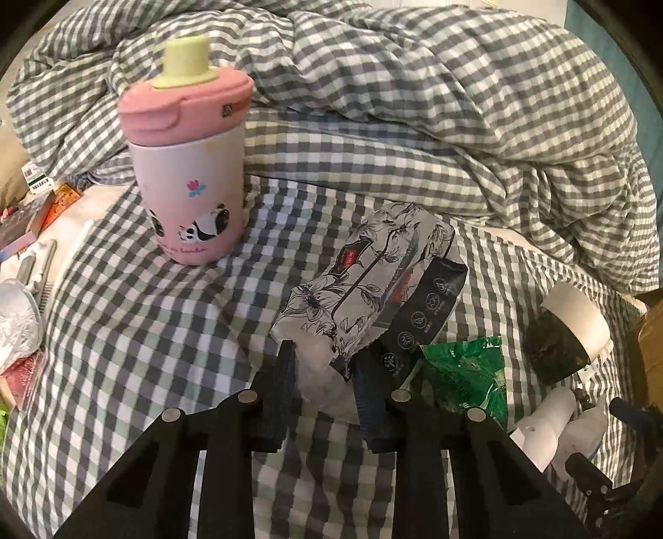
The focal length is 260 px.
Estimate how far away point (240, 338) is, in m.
0.149
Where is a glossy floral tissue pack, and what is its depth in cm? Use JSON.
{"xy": [399, 266], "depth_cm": 12.5}
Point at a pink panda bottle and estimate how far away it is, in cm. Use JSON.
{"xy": [182, 118], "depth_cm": 9.0}
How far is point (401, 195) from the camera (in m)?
0.230
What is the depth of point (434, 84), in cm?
14.4
